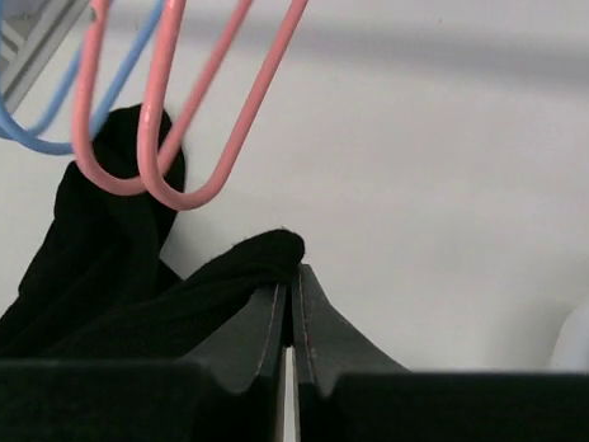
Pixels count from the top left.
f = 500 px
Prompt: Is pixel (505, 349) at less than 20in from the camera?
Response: Yes.

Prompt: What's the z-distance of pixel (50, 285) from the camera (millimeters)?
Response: 473mm.

